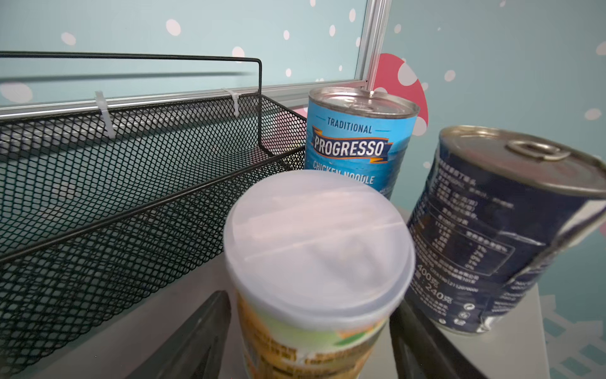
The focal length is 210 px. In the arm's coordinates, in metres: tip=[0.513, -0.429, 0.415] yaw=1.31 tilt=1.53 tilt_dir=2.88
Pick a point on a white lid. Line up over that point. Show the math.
White lid: at (315, 262)
Where the gripper would land: (305, 305)
Offset right in the image: about 0.000 m
Offset up in the image: about -0.015 m (measured in the arm's xy plane; from this camera angle, the point appears above the landing spot)
Image right, in the arm's axes = (cos(yaw), sin(yaw)) = (cos(1.31), sin(1.31)) = (0.258, 0.966)
Image up, in the arm's axes = (-sin(yaw), cos(yaw)) = (-0.966, 0.258)
Move = offset right * image right + offset up * image up = 0.000 * (0.258, 0.966) + (-0.015) * (-0.966, 0.258) = (0.014, -0.004) m
Goal = tip + move = (0.513, -0.429) + (0.014, -0.004) = (0.527, -0.433) m
Distance to move = sqrt(0.014^2 + (-0.004)^2) = 0.015 m
Lined up before the move (within 0.02 m)? 0.015 < 0.02, so yes
